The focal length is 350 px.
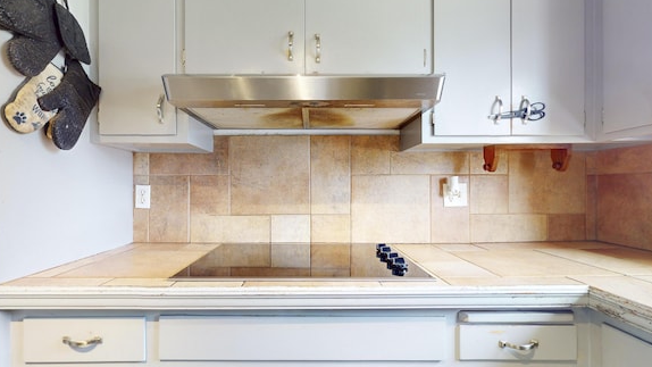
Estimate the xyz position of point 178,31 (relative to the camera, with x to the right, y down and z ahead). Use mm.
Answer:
(-505, -521, 1189)

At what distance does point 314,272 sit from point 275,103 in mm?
527

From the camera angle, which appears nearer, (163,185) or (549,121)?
(549,121)

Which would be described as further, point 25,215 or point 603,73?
point 603,73

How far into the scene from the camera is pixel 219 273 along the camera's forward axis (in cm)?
100

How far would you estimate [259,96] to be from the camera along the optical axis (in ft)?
3.33

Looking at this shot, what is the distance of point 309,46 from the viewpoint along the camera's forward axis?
3.90 feet

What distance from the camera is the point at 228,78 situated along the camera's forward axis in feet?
3.22

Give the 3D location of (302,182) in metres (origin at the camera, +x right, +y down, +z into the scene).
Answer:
(-0.10, 0.00, 1.53)

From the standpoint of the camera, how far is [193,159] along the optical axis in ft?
4.99

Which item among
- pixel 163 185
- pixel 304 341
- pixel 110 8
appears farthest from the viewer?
pixel 163 185

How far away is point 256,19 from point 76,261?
997 millimetres

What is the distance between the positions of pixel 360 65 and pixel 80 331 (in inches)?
44.2

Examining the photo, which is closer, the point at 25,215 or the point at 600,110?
the point at 25,215

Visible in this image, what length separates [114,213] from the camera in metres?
1.37

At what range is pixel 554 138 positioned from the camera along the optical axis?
1251mm

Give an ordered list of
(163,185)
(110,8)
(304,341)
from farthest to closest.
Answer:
(163,185) > (110,8) > (304,341)

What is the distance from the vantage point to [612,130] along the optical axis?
3.90 feet

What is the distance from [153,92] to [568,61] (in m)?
1.44

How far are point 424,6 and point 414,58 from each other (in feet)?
0.60

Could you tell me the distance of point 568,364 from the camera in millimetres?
925

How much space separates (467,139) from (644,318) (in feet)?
2.23

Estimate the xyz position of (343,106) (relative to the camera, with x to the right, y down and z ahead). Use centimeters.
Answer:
(5, -25, 112)
